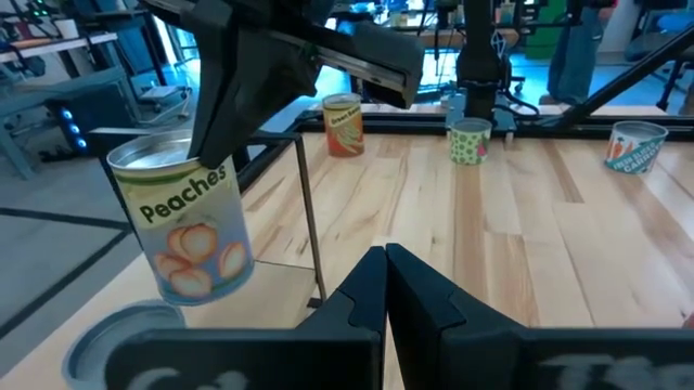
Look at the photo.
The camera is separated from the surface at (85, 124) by 2.77m.
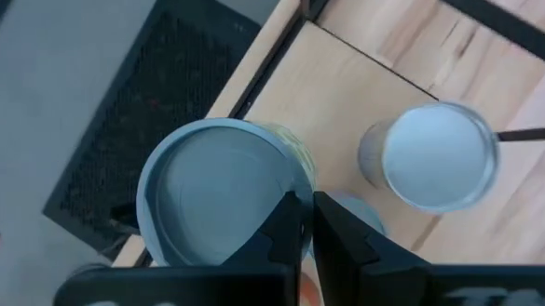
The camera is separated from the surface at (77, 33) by 1.24m.
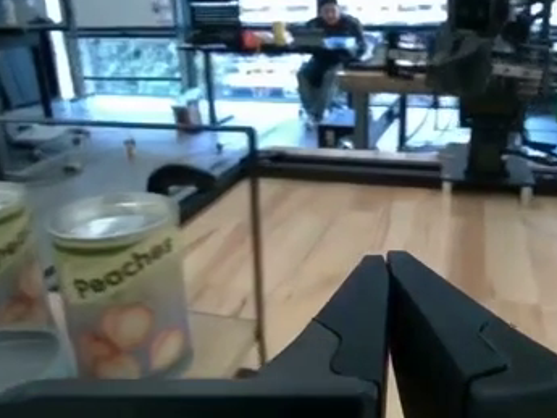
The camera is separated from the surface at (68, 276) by 0.28m.
